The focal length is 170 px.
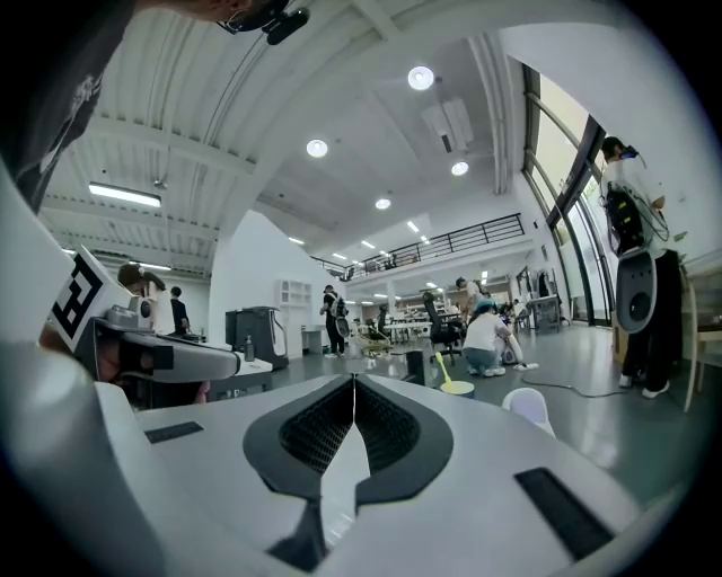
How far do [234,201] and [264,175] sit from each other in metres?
0.806

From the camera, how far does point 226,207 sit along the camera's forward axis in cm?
215.8

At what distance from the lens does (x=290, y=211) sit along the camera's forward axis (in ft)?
21.710

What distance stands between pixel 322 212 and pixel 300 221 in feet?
3.725

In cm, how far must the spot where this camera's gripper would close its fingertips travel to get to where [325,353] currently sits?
432.1

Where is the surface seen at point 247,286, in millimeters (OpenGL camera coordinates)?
(-2281, 86, -3167)

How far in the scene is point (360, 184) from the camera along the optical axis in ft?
17.877

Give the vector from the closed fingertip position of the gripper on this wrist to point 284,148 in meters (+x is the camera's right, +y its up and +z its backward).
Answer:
(-0.685, 1.408, -1.152)

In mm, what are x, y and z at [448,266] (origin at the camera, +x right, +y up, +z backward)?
(2996, 811, -5227)

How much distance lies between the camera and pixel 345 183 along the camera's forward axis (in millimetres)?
5386

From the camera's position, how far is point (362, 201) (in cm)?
630.2

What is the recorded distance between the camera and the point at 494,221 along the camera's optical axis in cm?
445.4

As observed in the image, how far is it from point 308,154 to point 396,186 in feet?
10.416

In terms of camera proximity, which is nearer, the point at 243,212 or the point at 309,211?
the point at 243,212

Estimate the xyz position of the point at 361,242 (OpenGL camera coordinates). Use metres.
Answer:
(0.168, 2.282, -7.887)

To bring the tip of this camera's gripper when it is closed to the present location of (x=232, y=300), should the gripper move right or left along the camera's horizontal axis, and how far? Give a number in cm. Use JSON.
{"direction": "left", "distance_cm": 232.4}

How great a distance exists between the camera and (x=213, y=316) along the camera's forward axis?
2.248 m

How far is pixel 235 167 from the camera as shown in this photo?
1.383 meters

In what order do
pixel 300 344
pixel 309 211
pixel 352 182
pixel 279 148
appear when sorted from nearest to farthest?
pixel 279 148 < pixel 300 344 < pixel 352 182 < pixel 309 211

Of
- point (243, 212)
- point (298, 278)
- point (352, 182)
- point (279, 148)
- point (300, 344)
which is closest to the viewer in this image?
point (279, 148)

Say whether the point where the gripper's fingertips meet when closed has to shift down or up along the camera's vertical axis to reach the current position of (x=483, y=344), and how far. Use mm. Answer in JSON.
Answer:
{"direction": "down", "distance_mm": 491}

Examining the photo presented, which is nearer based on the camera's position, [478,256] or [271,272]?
[271,272]

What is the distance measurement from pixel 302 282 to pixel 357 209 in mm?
4216

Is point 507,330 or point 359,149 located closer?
point 507,330

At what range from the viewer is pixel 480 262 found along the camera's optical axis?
4.703 metres

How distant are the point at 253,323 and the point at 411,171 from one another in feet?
20.028

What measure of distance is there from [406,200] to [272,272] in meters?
5.507
